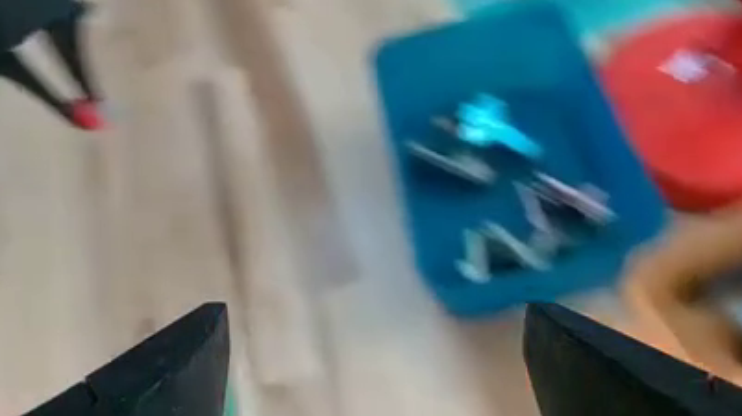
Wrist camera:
**Find how much the blue tray at 506,54 is above or below the end effector axis, per the wrist camera. Give it in centimeters.**
2 cm up

**From the wrist camera view, is the blue tray at 506,54 on the gripper's left side? Write 1 for yes and 0 for no.**
0

**Moving forward 50 cm along where it's aimed, does the hand stay short of the blue tray at 506,54? Write 1 for yes and 0 for no.**
0

